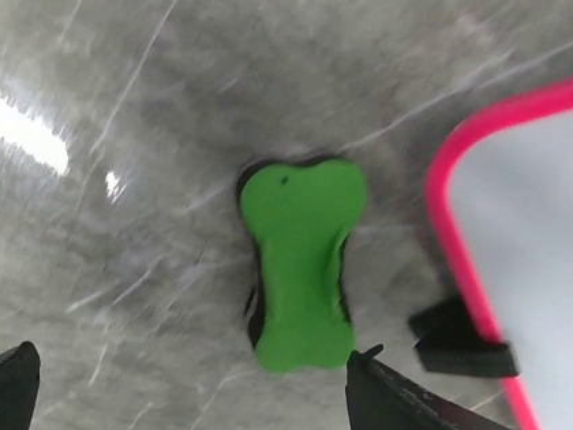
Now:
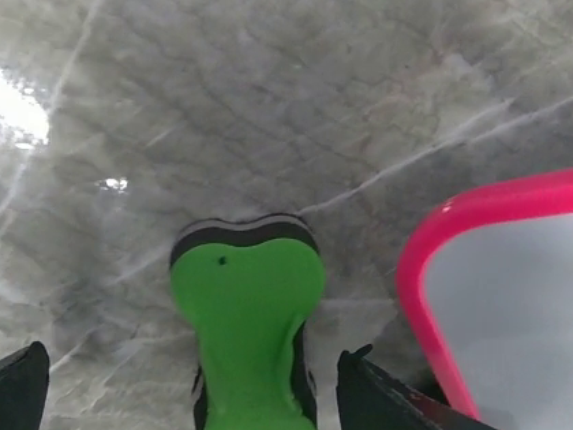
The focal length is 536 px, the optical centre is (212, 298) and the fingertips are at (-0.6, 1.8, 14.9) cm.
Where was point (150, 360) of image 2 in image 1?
[210, 284]
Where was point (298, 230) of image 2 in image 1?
[342, 158]
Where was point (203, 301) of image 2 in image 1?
[268, 215]
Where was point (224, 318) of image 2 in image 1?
[284, 231]
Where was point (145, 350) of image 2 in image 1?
[206, 274]
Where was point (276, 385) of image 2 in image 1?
[324, 292]
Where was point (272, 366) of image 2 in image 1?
[320, 275]
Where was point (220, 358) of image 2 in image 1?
[278, 268]
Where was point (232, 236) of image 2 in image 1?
[290, 163]
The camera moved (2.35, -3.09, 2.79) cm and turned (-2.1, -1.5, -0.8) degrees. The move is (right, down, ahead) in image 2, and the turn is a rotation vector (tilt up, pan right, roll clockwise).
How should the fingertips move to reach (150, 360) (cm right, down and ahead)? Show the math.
Match in image 1: (210, 284)
Lens distortion: small
With the camera's turn undone = (210, 284) rotated by (2.1, 1.5, 0.8) degrees = (224, 264)
Shift in y = 264 − 360 = -96 px
Pixels from centre = 264 − 298 = -34 px
Depth = (focal length × move down − pixels from centre × move ahead) / shift = (536 × (-3.09) − (-34) × 2.79) / (-96) = (-1656.24 − (-94.86)) / (-96) = -1561.38 / (-96) = 16.3 cm
Right of the camera = (x − centre x) × depth / focal length = (150 − 212) × 16.3 / 536 = -1.9 cm
Down from the camera = (y − centre y) × depth / focal length = (360 − 298) × 16.3 / 536 = 1.9 cm
Offset = (right, down, depth) − fingertips = (-1.9, 1.9, 16.3) − (-0.6, 1.8, 14.9) = (-1.3, 0.1, 1.4) cm
Is that point where the fingertips would close? maybe
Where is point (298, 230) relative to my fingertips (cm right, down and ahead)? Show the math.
Match in image 1: (342, 158)
Lens distortion: small
With the camera's turn undone = (342, 158) rotated by (2.1, 1.5, 0.8) degrees = (361, 138)
Shift in y = 138 − 230 = -92 px
Pixels from centre = 138 − 298 = -160 px
Depth = (focal length × move down − pixels from centre × move ahead) / shift = (536 × (-3.09) − (-160) × 2.79) / (-92) = (-1656.24 − (-446.4)) / (-92) = -1209.84 / (-92) = 13.2 cm
Right of the camera = (x − centre x) × depth / focal length = (298 − 212) × 13.2 / 536 = 2.1 cm
Down from the camera = (y − centre y) × depth / focal length = (230 − 298) × 13.2 / 536 = -1.7 cm
Offset = (right, down, depth) − fingertips = (2.1, -1.7, 13.2) − (-0.6, 1.8, 14.9) = (2.7, -3.5, -1.7) cm
Is that point where the fingertips would close? no
